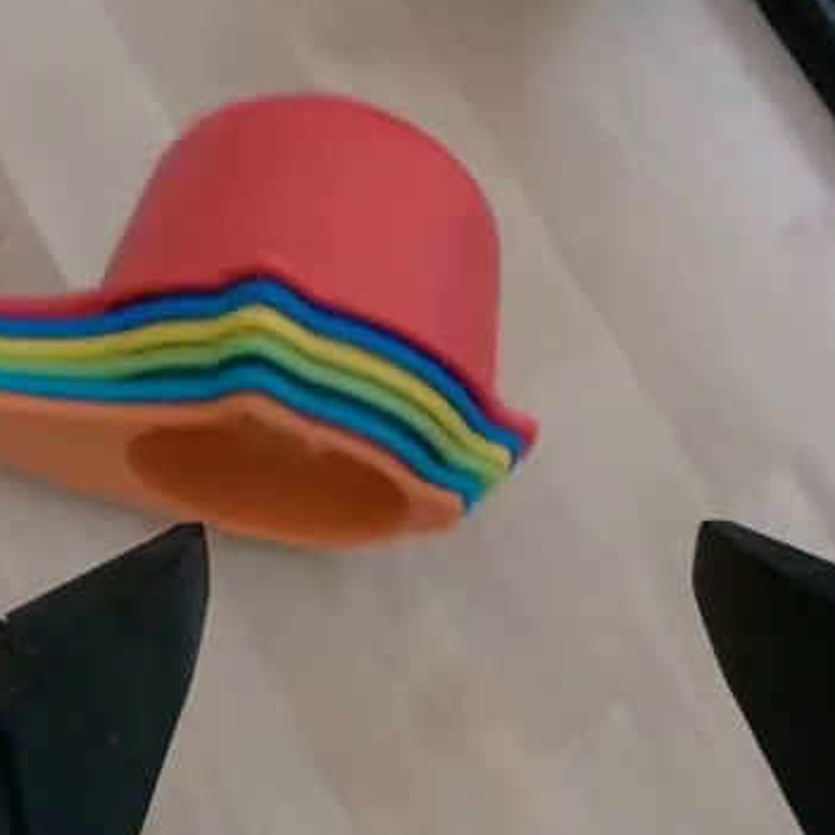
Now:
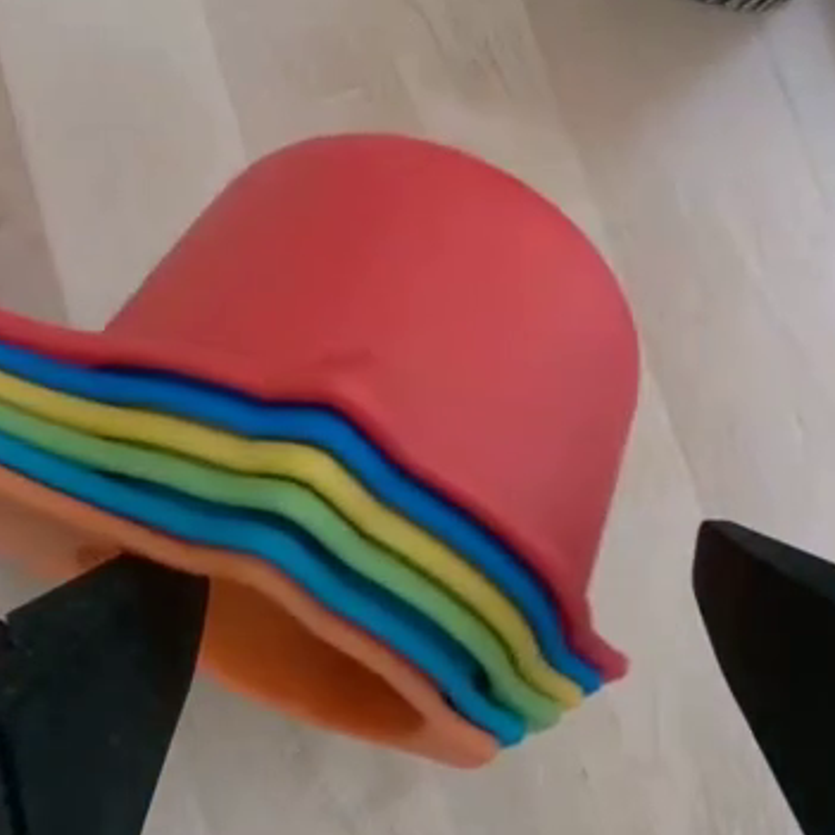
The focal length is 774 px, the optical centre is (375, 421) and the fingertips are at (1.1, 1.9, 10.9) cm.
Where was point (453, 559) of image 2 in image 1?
[382, 363]
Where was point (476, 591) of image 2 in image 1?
[406, 384]
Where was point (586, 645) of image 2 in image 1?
[499, 415]
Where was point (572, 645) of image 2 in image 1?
[488, 416]
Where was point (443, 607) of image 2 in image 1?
[387, 400]
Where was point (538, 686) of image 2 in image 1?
[474, 450]
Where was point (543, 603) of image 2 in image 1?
[456, 387]
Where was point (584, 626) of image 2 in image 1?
[493, 402]
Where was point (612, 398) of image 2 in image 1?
[480, 245]
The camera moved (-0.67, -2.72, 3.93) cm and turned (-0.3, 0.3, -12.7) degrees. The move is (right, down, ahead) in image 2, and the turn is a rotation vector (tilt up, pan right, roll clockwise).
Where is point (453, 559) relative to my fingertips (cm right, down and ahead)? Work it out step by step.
In image 1: (382, 363)
Lens distortion: small
Without the rotation = (382, 363) rotated by (0.3, -0.3, 12.7) degrees = (391, 361)
Shift in y = 361 - 559 = -198 px
Pixels from centre = 361 - 421 = -60 px
Depth = (focal length × move down - pixels from centre × move ahead) / shift = (774 × (-2.72) - (-60) × 3.93) / (-198) = (-2105.28 - (-235.8)) / (-198) = -1869.48 / (-198) = 9.4 cm
Right of the camera = (x - centre x) × depth / focal length = (453 - 375) × 9.4 / 774 = 0.9 cm
Down from the camera = (y - centre y) × depth / focal length = (559 - 421) × 9.4 / 774 = 1.7 cm
From the fingertips = (right, down, depth) - fingertips = (0.9, 1.7, 9.4) - (1.1, 1.9, 10.9) = (-0.2, -0.2, -1.5) cm
Is that point where the fingertips would close? yes
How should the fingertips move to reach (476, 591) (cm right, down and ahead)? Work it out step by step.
In image 1: (406, 384)
Lens distortion: small
Without the rotation = (406, 384) rotated by (0.3, -0.3, 12.7) degrees = (410, 387)
Shift in y = 387 - 591 = -204 px
Pixels from centre = 387 - 421 = -34 px
Depth = (focal length × move down - pixels from centre × move ahead) / shift = (774 × (-2.72) - (-34) × 3.93) / (-204) = (-2105.28 - (-133.62)) / (-204) = -1971.66 / (-204) = 9.7 cm
Right of the camera = (x - centre x) × depth / focal length = (476 - 375) × 9.7 / 774 = 1.3 cm
Down from the camera = (y - centre y) × depth / focal length = (591 - 421) × 9.7 / 774 = 2.1 cm
From the fingertips = (right, down, depth) - fingertips = (1.3, 2.1, 9.7) - (1.1, 1.9, 10.9) = (0.2, 0.2, -1.2) cm
Is that point where the fingertips would close? yes
